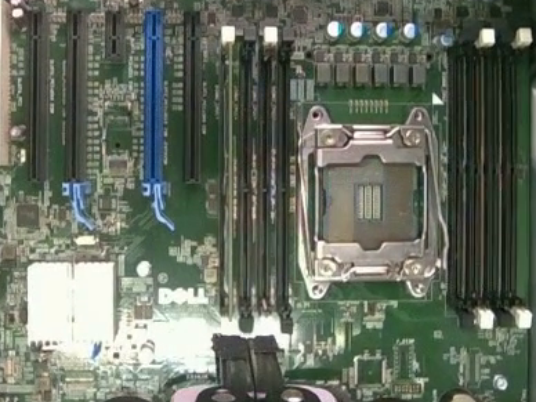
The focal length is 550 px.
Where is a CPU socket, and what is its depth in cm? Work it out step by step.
Position in the image: (369, 207)
Edge pixels: (372, 125), (372, 281)
Span in the image = 281 - 125 = 156 px
Actual span ~ 8.3 cm
Distance = focal length * actual span / span in the image = 550 * 8.3 / 156 = 29.3 cm
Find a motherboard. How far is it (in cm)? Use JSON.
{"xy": [250, 134], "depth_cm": 29.2}
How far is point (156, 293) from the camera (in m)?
0.290
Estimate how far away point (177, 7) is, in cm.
29.3
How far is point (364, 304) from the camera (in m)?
0.294
